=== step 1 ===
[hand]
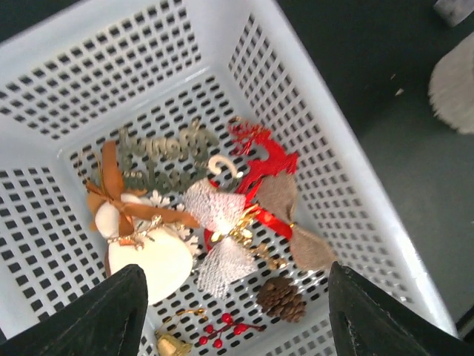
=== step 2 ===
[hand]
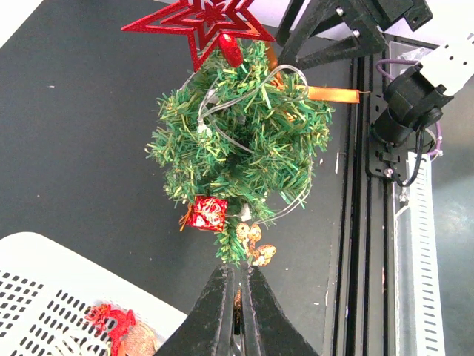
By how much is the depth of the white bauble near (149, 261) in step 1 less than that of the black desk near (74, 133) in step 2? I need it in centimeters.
24.3

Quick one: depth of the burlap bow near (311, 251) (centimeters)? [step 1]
28.8

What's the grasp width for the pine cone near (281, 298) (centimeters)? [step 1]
4.6

